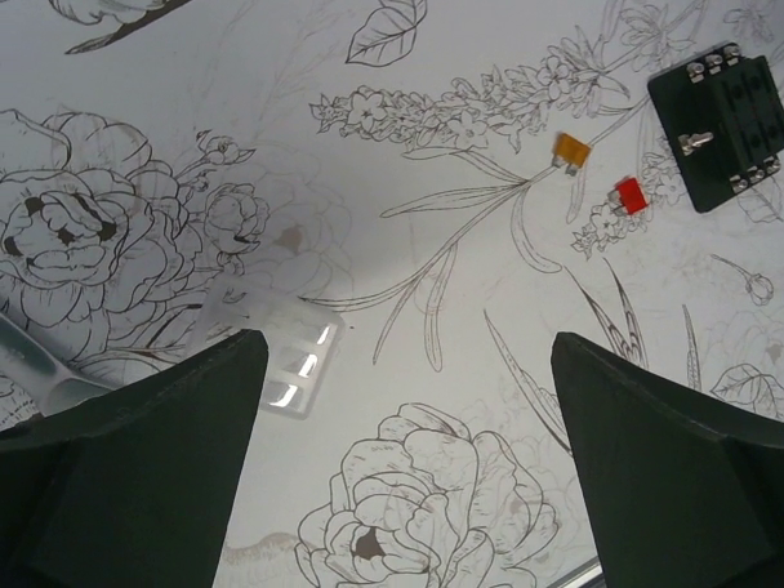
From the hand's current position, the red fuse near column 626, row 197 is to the right.
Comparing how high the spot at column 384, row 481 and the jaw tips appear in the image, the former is lower.
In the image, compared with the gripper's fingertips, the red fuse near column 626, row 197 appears higher.
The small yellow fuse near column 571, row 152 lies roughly 18 cm from the fingertips.
